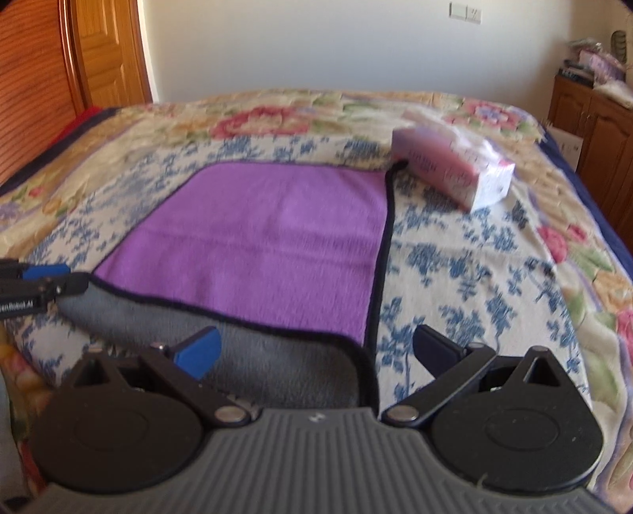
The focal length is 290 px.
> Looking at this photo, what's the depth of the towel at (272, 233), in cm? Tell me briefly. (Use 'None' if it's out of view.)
I'd say 28.2 cm.
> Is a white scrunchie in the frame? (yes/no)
No
